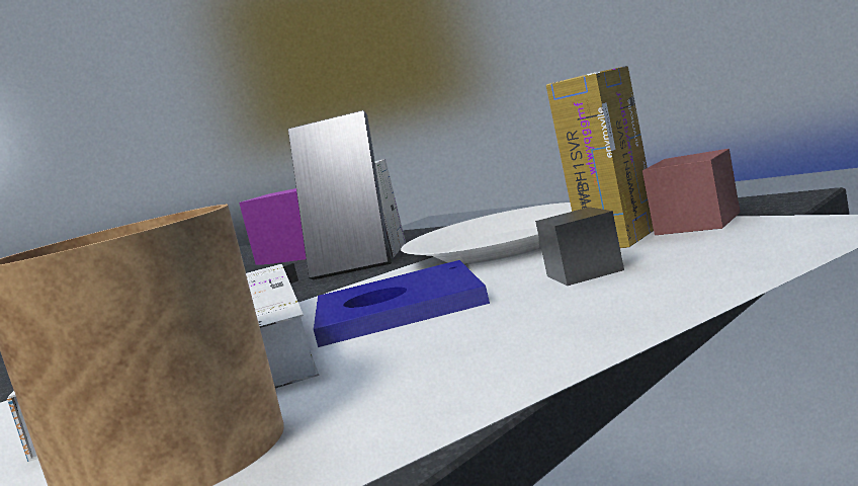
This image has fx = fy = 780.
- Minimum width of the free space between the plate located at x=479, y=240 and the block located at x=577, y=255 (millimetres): 65
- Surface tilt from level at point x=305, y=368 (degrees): 90
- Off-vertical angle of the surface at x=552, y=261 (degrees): 0
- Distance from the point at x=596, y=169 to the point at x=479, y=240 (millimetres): 178
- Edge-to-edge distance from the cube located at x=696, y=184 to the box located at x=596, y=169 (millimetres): 6
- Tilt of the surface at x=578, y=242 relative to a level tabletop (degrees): 90
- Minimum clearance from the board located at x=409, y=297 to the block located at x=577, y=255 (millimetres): 46
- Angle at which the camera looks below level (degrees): 9
